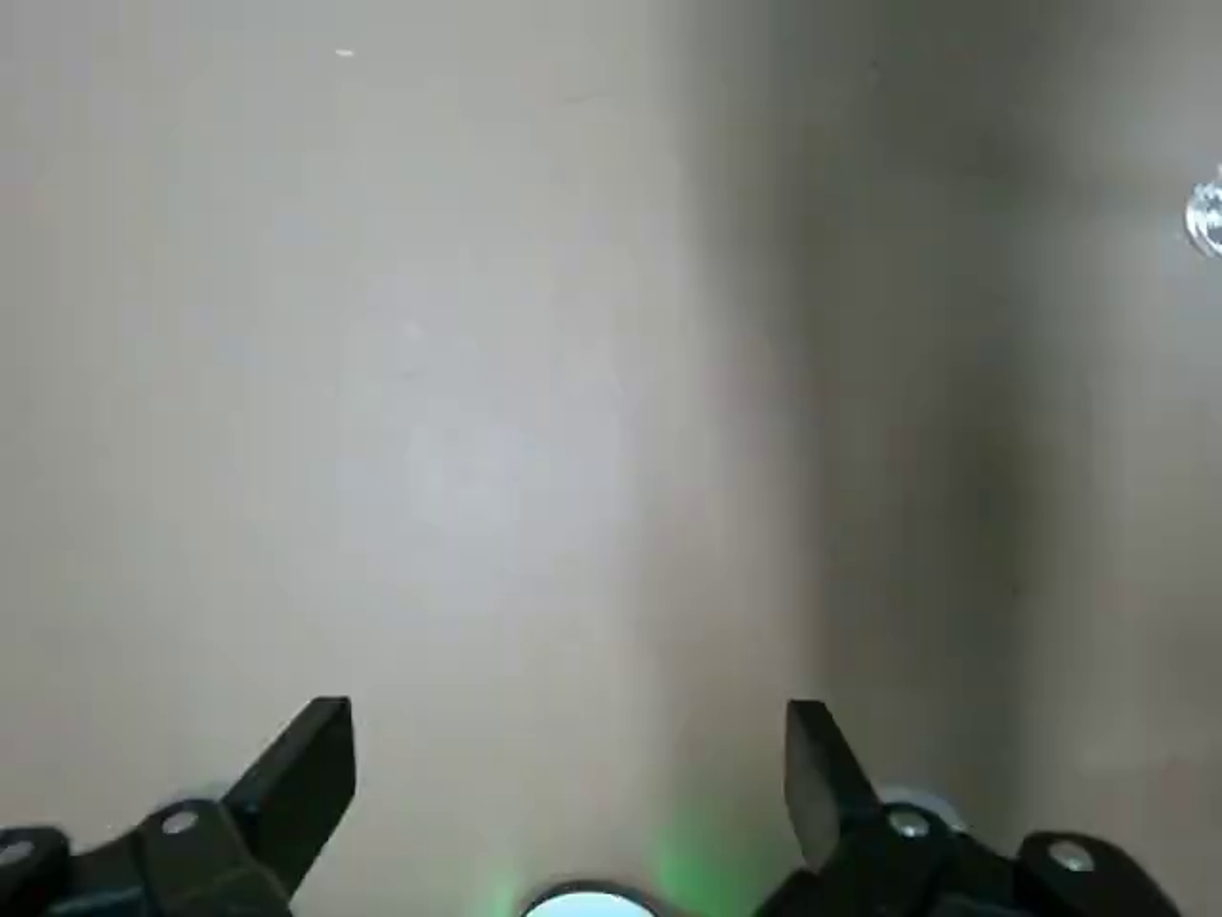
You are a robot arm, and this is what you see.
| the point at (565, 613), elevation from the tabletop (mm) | 0 |
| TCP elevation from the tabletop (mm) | 384 |
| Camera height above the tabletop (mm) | 516 |
